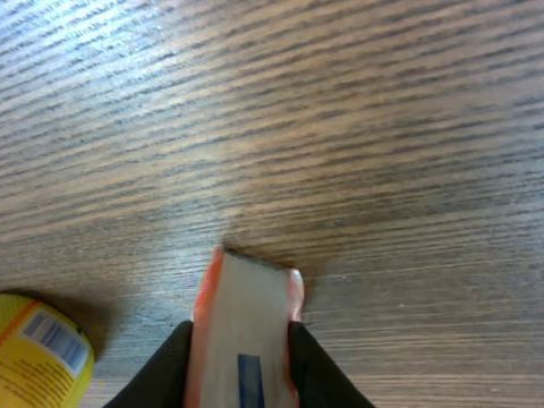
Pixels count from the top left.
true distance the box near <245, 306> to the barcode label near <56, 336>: 8.3 centimeters
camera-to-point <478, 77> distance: 7.7 centimeters
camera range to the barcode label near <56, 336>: 12.7 centimeters
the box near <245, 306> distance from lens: 9.2 centimeters
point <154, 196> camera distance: 10.2 centimeters
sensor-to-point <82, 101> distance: 8.8 centimeters
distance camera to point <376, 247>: 10.1 centimeters
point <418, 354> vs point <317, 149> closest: point <317, 149>
